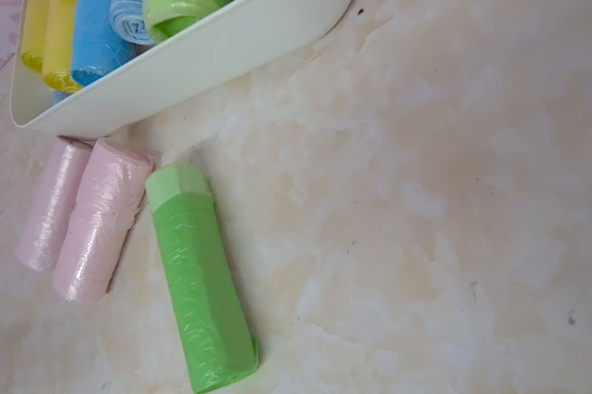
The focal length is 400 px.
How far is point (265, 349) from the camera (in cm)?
26.6
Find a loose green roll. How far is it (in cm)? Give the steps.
Pixel: (202, 283)
Edge pixels: (176, 164), (228, 384)
Size in pixels = √((228 - 176)² + (384 - 164)²) = 226 px
Physical size ≈ 14.7 cm
Distance = focal length × physical size / size in pixels = 400 × 14.7 / 226 = 26.0 cm
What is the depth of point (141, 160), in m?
0.353
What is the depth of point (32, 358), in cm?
45.6
